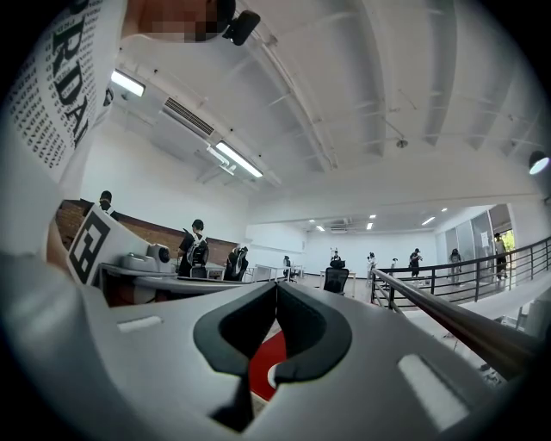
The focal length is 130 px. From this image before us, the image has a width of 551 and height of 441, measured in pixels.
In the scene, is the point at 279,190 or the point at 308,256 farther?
the point at 308,256

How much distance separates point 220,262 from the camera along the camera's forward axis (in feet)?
10.804

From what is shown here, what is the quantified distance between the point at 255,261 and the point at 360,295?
3.568m

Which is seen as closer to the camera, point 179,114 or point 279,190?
point 179,114

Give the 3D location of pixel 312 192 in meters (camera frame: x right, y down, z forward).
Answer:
(0.835, -0.666, 3.038)

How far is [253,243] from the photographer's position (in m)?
4.170

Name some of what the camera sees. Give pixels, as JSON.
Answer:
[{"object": "red table", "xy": [261, 372]}]

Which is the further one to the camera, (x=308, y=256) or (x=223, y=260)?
(x=308, y=256)

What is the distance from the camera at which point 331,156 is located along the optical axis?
8.117 ft

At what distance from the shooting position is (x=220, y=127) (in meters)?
1.902

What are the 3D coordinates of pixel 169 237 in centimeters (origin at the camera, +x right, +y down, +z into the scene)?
(-234.1, 37.8, 228.0)

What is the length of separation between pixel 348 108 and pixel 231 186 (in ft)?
11.073

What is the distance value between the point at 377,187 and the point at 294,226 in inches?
154.16

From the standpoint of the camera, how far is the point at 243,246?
3.922m

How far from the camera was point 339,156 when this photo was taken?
2.603m

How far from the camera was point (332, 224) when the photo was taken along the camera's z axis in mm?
4955

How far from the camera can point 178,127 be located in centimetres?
135.1

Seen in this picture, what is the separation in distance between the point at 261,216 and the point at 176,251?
239.0 cm
